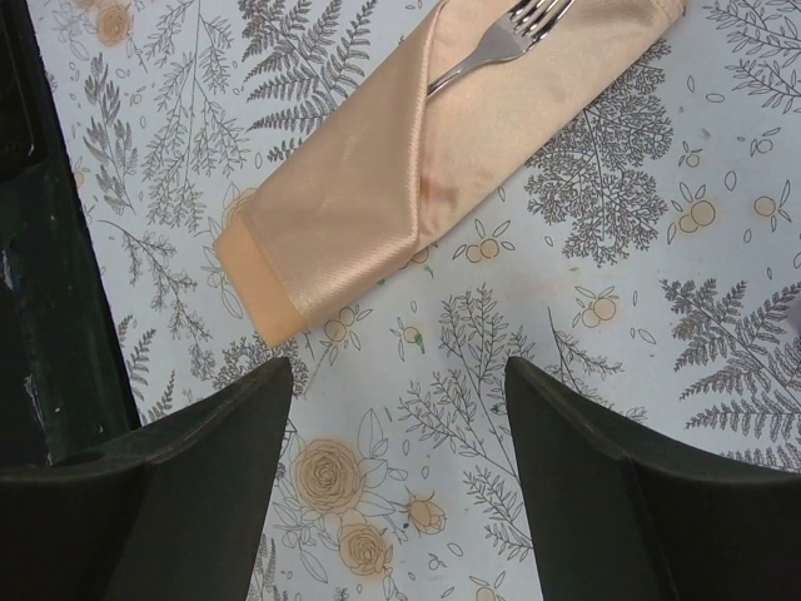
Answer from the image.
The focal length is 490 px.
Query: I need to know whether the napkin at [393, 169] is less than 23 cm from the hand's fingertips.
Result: Yes
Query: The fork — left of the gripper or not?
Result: No
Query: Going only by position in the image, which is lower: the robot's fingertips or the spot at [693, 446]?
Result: The spot at [693, 446]
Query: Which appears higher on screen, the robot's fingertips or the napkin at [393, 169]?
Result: The napkin at [393, 169]
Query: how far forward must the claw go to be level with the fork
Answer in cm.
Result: 16.6 cm
